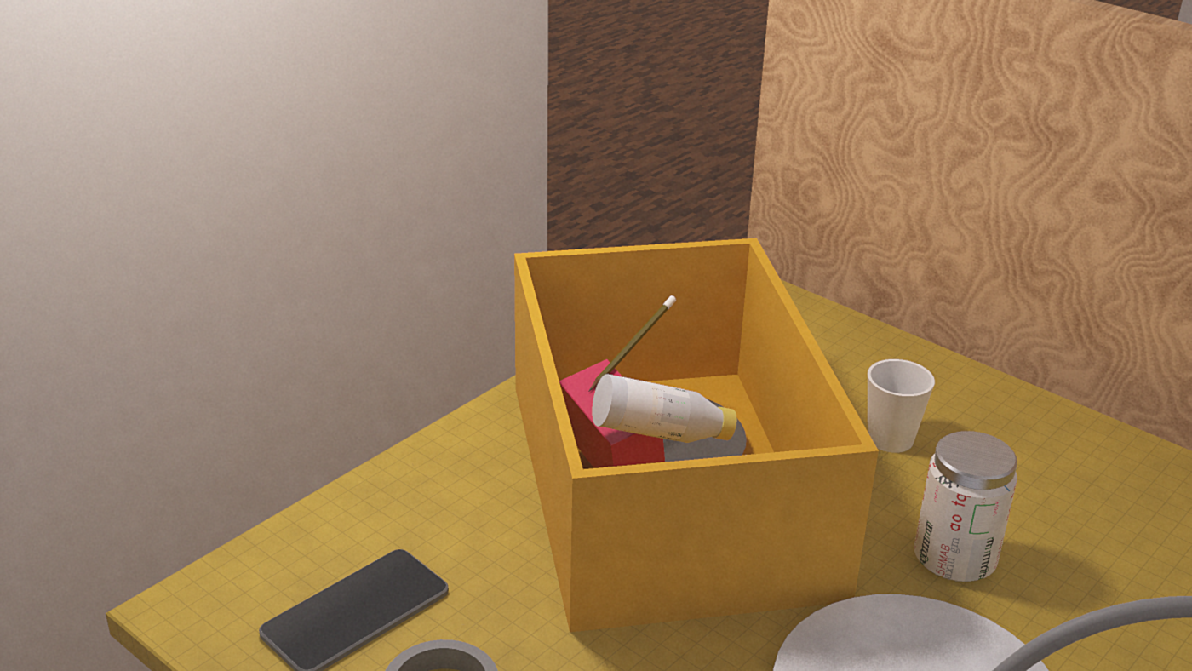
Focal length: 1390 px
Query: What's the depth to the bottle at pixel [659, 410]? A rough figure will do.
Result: The camera is 1.3 meters from the bottle at pixel [659, 410].
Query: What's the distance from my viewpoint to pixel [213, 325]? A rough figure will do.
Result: Maybe 1.6 meters.
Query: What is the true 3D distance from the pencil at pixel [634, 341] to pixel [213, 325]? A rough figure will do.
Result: Close to 0.5 meters.
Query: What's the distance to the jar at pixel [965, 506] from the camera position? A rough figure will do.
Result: Its depth is about 1.2 meters.
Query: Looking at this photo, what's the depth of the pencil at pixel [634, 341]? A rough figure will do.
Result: 1.4 meters or so.
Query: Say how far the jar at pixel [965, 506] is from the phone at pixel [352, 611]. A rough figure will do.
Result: Around 0.5 meters.
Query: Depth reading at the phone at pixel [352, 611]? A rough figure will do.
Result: Maybe 1.2 meters.
